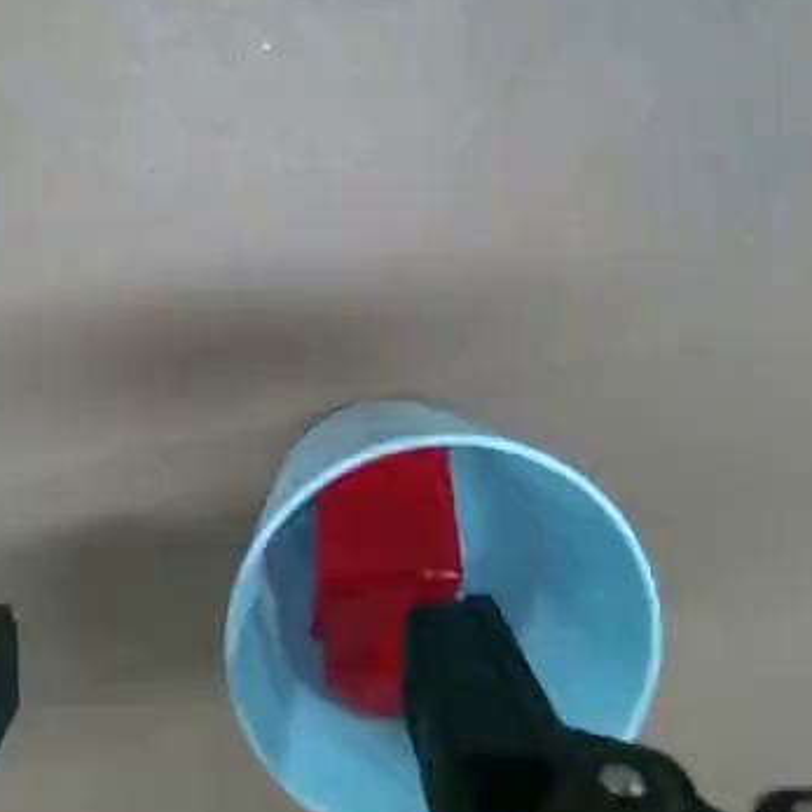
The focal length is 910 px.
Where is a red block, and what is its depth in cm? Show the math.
Location: (389, 527)
Endpoints: (317, 582), (459, 582)
Apparent size = 459 − 317 = 142 px
Real size ≈ 3.0 cm
Depth = focal length × real size ÷ apparent size = 910 × 3.0 ÷ 142 = 19.2 cm
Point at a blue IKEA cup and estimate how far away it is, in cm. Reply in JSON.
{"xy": [551, 546], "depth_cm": 19.0}
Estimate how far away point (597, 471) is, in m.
0.24
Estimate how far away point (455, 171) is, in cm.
23.0
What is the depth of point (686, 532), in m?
0.24
